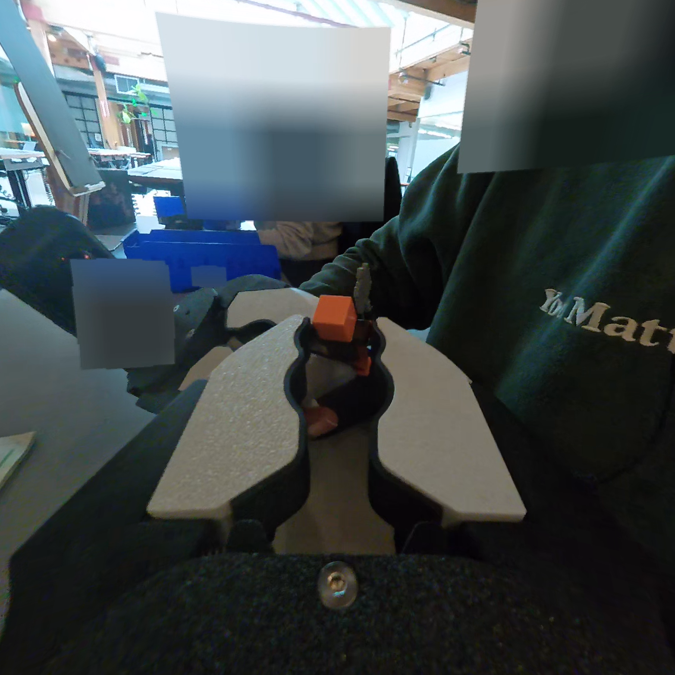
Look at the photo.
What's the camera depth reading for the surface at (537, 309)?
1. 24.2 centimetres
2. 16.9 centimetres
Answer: 1
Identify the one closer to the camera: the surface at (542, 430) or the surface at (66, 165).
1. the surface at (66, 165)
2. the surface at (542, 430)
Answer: 2
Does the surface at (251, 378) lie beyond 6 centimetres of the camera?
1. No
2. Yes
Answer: 2
